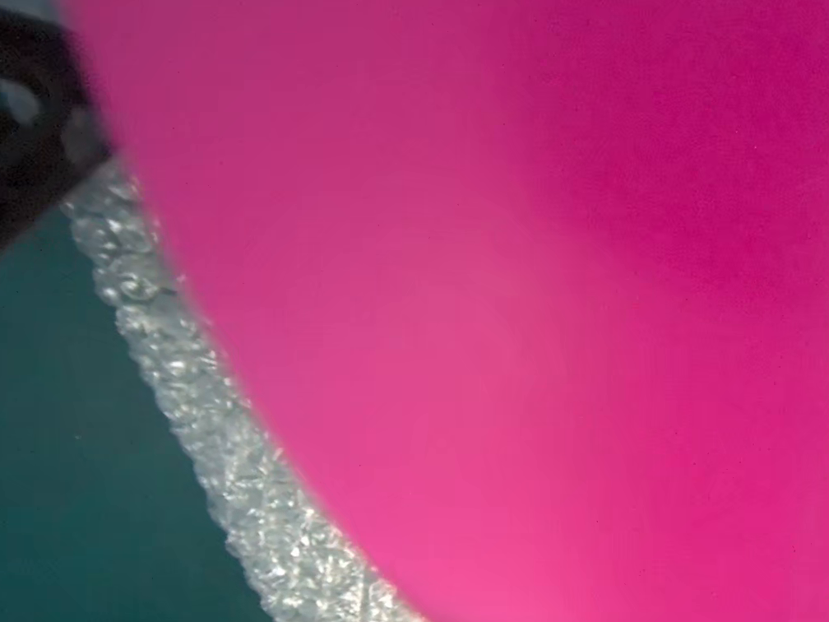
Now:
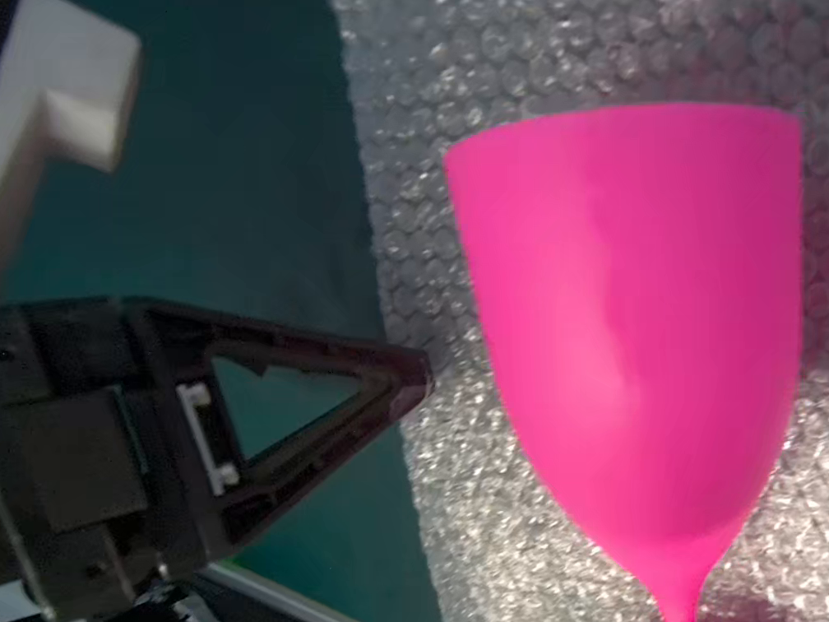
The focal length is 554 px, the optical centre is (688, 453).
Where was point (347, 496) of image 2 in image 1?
[174, 599]
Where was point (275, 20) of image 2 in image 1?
out of view
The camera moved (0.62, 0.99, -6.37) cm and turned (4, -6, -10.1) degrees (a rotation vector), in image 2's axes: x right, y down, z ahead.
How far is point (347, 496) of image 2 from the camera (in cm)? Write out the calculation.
Same point in image 1: (174, 599)
Lens distortion: small, but non-square pixels can throw off triangulation
Depth by eye ~ 25.0 cm
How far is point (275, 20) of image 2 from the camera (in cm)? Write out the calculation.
Same point in image 1: out of view, so can't triangulate
Depth by eye ~ 19.9 cm
